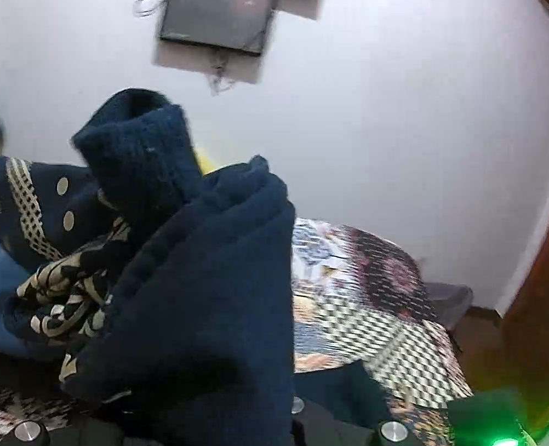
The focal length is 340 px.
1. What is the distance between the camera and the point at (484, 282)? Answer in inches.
about 68.5 inches
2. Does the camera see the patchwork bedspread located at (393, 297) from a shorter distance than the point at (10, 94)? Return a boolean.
true
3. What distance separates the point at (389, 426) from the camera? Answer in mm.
about 69 millimeters
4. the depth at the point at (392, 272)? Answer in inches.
about 26.5 inches
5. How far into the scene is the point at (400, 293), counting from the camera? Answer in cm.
about 63.5 centimeters
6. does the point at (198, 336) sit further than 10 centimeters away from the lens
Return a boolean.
false
